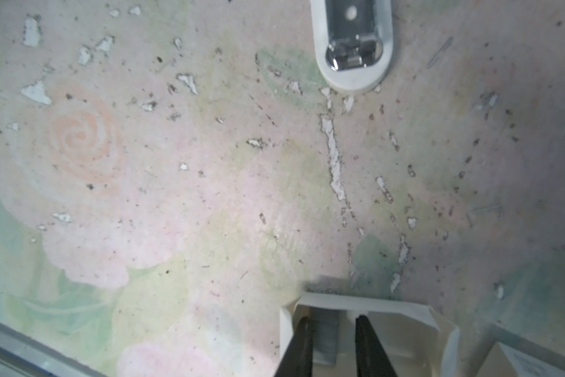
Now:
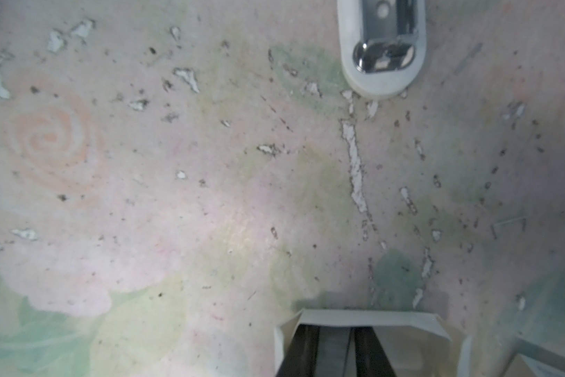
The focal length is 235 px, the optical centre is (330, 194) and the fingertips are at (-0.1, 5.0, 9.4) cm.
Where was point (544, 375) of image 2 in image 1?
[520, 363]
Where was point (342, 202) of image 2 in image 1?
[323, 190]
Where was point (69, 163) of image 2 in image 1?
[95, 157]
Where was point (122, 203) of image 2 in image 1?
[136, 191]
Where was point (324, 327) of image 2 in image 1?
[318, 309]
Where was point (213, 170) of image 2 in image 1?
[210, 162]
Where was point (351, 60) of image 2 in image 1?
[324, 59]
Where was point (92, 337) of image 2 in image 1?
[113, 307]
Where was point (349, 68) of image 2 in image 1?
[322, 67]
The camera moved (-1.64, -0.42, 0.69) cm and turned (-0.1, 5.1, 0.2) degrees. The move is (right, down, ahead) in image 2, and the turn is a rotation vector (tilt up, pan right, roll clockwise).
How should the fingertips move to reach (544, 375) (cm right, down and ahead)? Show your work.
In image 1: (520, 363)
Lens distortion: small
With the camera's turn undone = (520, 363) rotated by (0.1, -5.1, -0.2) degrees = (488, 351)
Parallax in x = 488 − 544 = -56 px
Pixels from centre = 488 − 330 = 158 px
Depth = (focal length × move right − pixels from centre × move ahead) / parallax = (235 × (-1.64) − 158 × 0.69) / (-56) = (-385.4 − 109.02) / (-56) = -494.42 / (-56) = 8.8 cm
Right of the camera ≈ 8.1 cm
Down from the camera ≈ 6.4 cm
From the fingertips = (right, down, depth) − fingertips = (8.1, 6.4, 8.8) − (-0.1, 5.0, 9.4) = (8.2, 1.4, -0.6) cm
If I closed now, would that point be between the fingertips? no
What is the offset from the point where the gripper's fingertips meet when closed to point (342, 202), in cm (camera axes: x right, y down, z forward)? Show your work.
In image 1: (323, 190)
Lens distortion: small
With the camera's turn undone = (323, 190) rotated by (0.1, -5.1, -0.2) degrees = (302, 190)
Parallax in x = 302 − 342 = -40 px
Pixels from centre = 302 − 330 = -28 px
Depth = (focal length × move right − pixels from centre × move ahead) / parallax = (235 × (-1.64) − (-28) × 0.69) / (-40) = (-385.4 − (-19.32)) / (-40) = -366.08 / (-40) = 9.2 cm
Right of the camera = (x − centre x) × depth / focal length = (342 − 330) × 9.2 / 235 = 0.5 cm
Down from the camera = (y − centre y) × depth / focal length = (202 − 194) × 9.2 / 235 = 0.3 cm
From the fingertips = (right, down, depth) − fingertips = (0.5, 0.3, 9.2) − (-0.1, 5.0, 9.4) = (0.6, -4.7, -0.2) cm
If I closed now, would that point be between the fingertips? no
